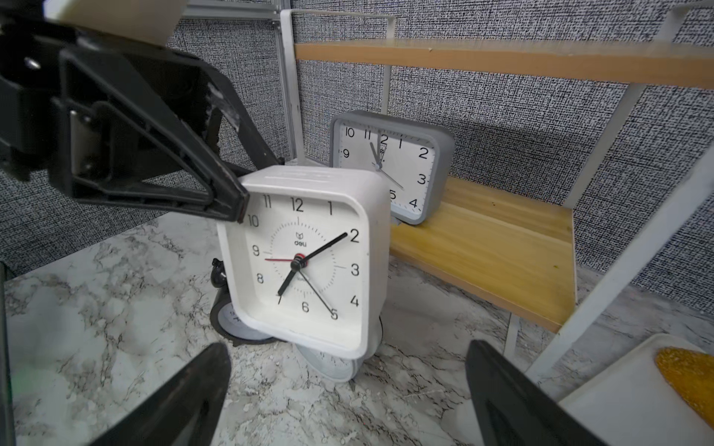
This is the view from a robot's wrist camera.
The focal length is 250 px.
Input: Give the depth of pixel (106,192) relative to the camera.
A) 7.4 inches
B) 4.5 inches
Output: B
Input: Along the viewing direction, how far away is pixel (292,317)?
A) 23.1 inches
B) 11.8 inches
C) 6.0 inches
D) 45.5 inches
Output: C
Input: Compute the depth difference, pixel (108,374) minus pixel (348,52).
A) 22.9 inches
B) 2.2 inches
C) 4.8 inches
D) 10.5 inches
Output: C
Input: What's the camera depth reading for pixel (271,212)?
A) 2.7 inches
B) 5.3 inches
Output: B
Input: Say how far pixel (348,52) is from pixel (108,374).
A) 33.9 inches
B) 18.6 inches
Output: B
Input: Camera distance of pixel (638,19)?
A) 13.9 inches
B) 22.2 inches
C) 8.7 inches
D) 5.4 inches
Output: A
